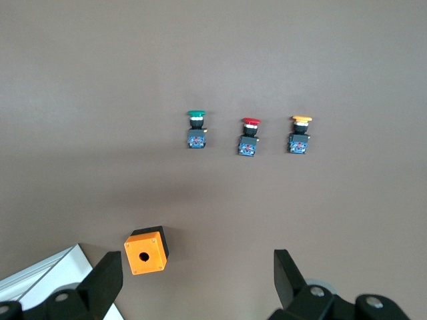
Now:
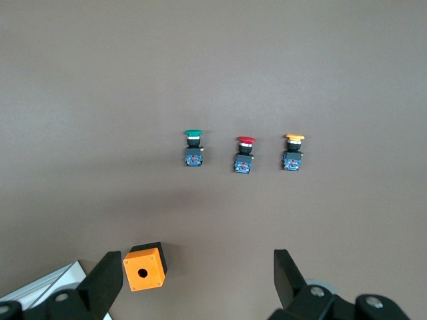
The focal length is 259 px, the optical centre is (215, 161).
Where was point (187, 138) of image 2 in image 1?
[190, 119]
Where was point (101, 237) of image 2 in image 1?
[101, 221]
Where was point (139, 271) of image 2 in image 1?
[141, 254]
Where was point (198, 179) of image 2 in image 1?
[201, 161]
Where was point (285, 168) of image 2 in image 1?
[291, 151]
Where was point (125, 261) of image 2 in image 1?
[126, 244]
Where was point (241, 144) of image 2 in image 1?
[246, 125]
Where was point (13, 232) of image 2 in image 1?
[12, 215]
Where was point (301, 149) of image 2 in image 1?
[308, 131]
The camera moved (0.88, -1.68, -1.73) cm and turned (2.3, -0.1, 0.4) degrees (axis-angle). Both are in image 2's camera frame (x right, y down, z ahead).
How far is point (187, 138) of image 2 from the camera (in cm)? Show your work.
Same point in image 1: (190, 119)
Lens distortion: small
With the camera's turn undone = (190, 119) rotated by (-2.3, 0.1, -0.4) degrees = (190, 130)
Shift in y = 130 - 138 = -8 px, too small to triangulate
Depth by eye ≈ 55.6 cm
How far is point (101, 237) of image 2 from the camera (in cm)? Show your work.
Same point in image 1: (101, 221)
Lens distortion: small
With the camera's turn undone = (101, 221) rotated by (-2.3, 0.1, -0.4) degrees = (101, 233)
Shift in y = 233 - 237 = -4 px, too small to triangulate
Depth by eye ≈ 62.0 cm
